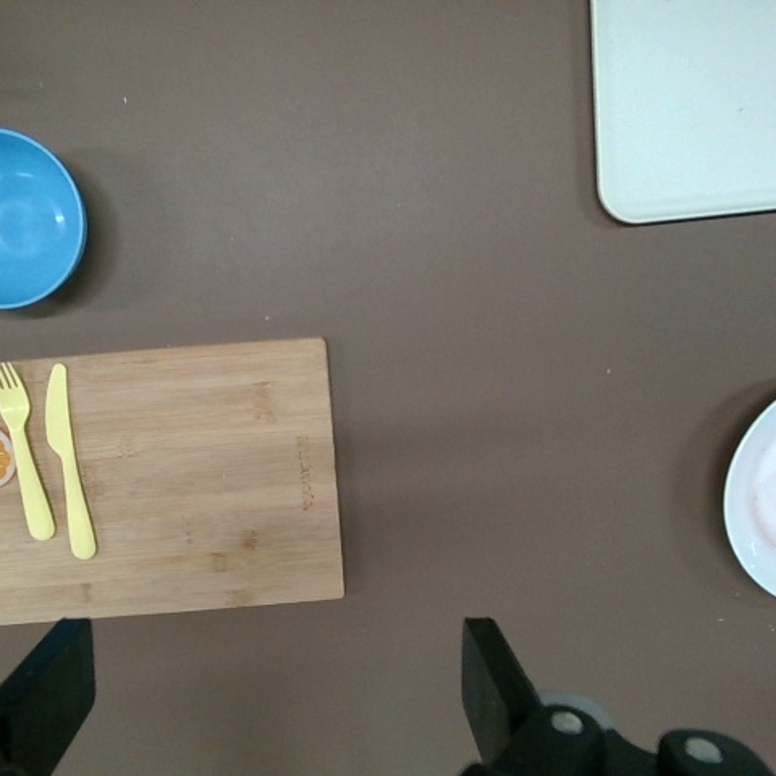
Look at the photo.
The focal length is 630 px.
Which way should the end effector shift to line up with the cutting board at (207, 448), left or right? left
How far in front of the tool tip does the cutting board at (207, 448) sit along the tool axis, ignoring sideways offset? A rough figure will do. 38 cm
